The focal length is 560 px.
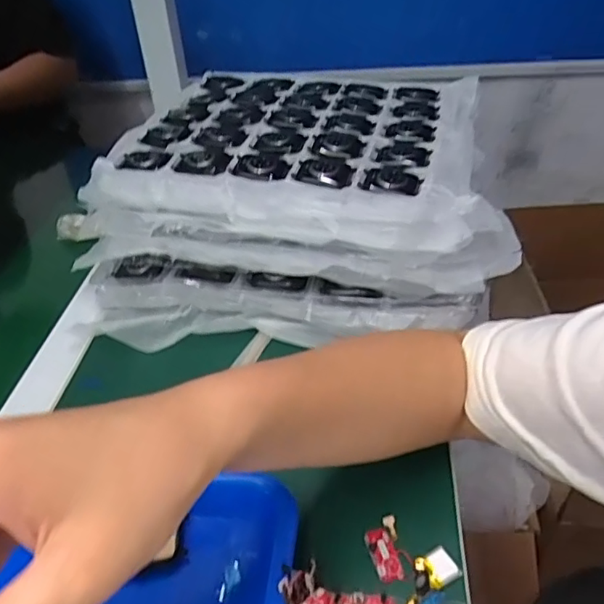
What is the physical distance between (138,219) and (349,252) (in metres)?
0.177

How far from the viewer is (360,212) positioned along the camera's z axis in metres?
0.418

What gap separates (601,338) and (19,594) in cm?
25.6

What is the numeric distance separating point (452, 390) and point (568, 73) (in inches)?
32.13

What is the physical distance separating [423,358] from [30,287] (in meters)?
1.018

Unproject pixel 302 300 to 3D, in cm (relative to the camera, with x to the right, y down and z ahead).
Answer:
(0.0, -0.1, 45.4)

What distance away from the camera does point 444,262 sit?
17.10 inches

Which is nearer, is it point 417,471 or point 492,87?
point 417,471

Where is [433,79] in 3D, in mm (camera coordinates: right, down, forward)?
(225, -380, 963)

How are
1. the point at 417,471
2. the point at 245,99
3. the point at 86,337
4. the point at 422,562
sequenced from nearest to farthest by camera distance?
the point at 422,562 → the point at 417,471 → the point at 86,337 → the point at 245,99

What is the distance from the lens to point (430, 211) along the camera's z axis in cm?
41.2

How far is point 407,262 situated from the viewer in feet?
1.426

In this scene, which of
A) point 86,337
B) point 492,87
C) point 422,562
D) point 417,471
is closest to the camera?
point 422,562

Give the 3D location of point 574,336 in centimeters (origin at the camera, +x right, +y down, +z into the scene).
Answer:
(13.5, 1.7, 27.9)

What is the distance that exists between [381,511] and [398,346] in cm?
10.4

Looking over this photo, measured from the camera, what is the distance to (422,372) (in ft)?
1.035

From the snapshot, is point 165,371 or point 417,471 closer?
point 417,471

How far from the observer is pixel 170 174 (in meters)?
0.463

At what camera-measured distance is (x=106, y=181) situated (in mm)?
466

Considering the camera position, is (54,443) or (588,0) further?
(588,0)

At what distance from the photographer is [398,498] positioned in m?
0.347

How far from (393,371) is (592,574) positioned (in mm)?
227

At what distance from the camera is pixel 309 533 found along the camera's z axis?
0.345m
